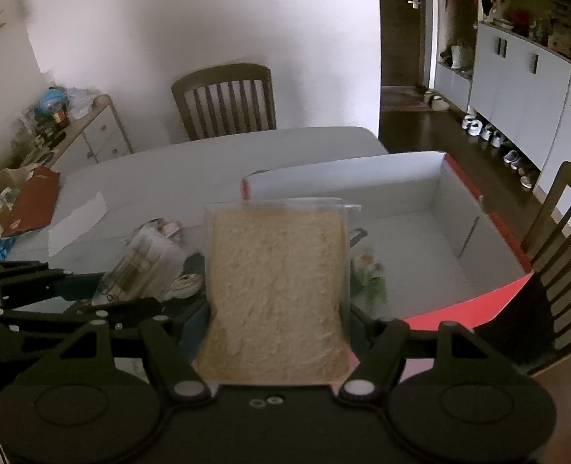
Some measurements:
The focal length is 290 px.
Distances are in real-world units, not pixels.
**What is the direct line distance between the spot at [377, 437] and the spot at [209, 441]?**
3.0 cm.

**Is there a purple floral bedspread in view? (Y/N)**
N.

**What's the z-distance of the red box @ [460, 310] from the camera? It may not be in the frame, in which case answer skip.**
20.8 cm.

